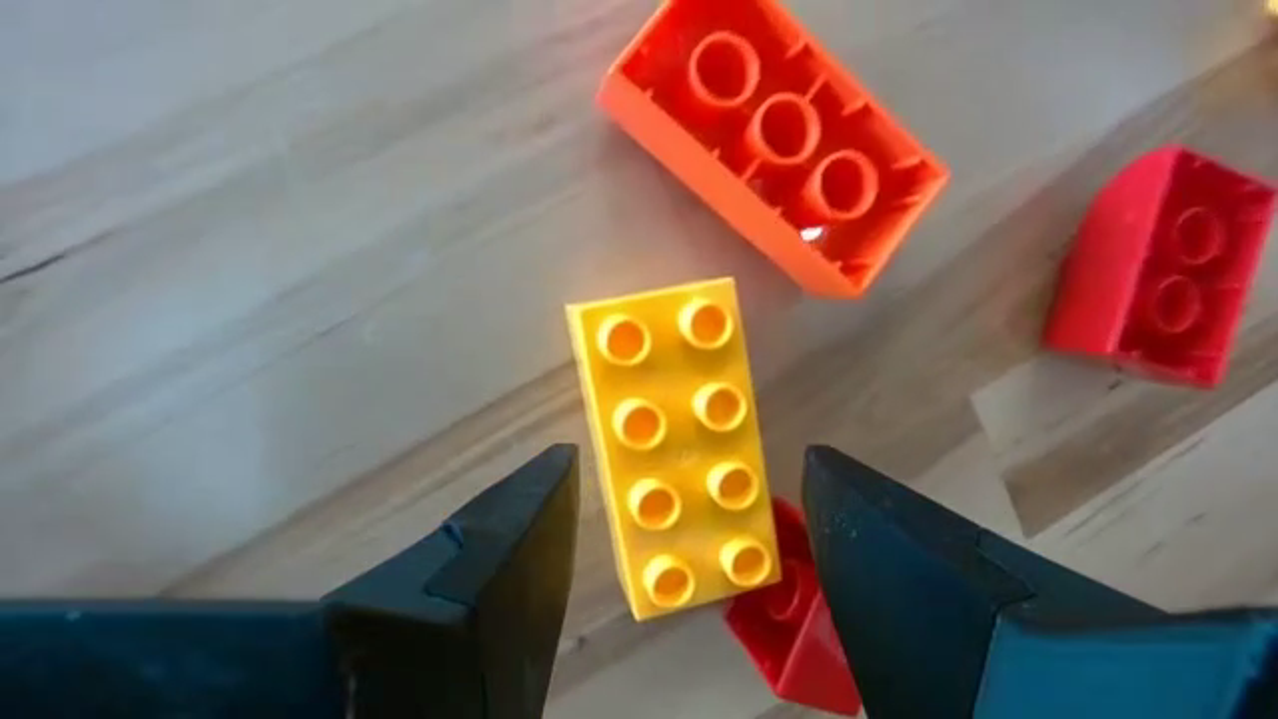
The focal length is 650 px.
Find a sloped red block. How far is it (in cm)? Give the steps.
Position in the image: (1161, 264)
Endpoints: (1128, 370), (1195, 152)
Apparent size = √((1195 - 1128)² + (370 - 152)²) = 228 px
Physical size ≈ 5.0 cm
Distance = focal length · physical size / apparent size = 650 · 5.0 / 228 = 14.3 cm
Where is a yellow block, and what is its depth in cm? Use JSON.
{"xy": [675, 448], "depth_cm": 12.3}
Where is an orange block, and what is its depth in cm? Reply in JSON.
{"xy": [775, 132], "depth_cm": 12.7}
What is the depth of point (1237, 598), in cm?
18.8
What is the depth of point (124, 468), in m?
0.12
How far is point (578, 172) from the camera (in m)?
0.14
